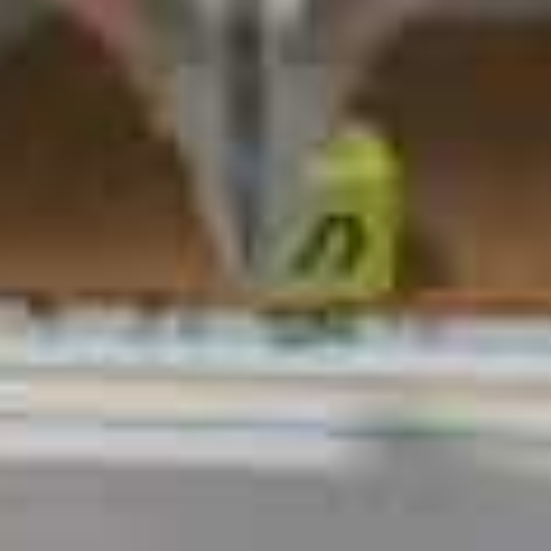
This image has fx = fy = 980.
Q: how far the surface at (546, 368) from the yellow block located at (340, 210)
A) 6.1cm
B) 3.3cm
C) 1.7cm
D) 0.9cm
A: A)
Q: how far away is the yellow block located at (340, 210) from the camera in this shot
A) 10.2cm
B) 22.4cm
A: B)
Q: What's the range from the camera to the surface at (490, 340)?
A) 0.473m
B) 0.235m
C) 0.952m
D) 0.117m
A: B)
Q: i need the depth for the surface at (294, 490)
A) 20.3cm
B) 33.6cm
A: A)
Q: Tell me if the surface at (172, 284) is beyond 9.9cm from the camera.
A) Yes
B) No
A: A)
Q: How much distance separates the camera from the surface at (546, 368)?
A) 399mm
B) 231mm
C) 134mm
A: B)
